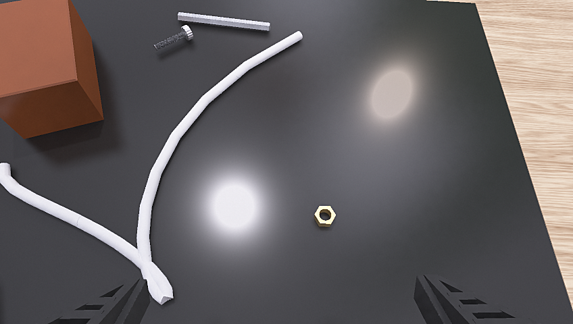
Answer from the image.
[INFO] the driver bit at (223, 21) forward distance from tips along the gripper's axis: 19.2cm
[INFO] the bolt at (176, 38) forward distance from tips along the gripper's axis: 17.7cm
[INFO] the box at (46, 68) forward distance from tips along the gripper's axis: 11.4cm
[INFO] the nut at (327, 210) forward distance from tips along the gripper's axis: 9.2cm
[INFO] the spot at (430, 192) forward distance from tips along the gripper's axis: 10.5cm
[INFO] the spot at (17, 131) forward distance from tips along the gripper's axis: 11.7cm
